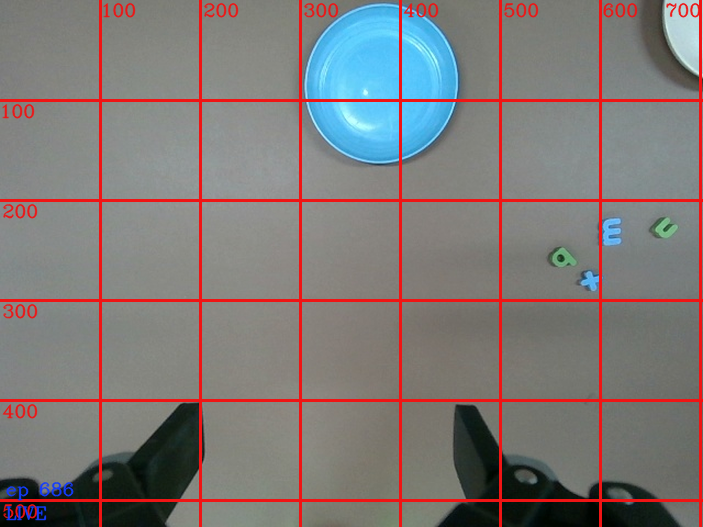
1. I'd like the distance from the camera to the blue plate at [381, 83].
Somewhere near 0.571 metres.
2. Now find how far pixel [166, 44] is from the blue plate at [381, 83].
My estimate is 0.303 metres.
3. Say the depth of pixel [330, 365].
About 0.640 metres.
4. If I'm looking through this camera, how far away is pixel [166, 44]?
Somewhere near 0.583 metres.
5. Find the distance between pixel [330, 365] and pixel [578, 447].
~0.396 metres
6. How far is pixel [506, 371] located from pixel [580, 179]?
~0.292 metres
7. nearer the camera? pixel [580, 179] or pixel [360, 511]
It looks like pixel [580, 179] is nearer.
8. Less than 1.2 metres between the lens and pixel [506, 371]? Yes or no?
yes
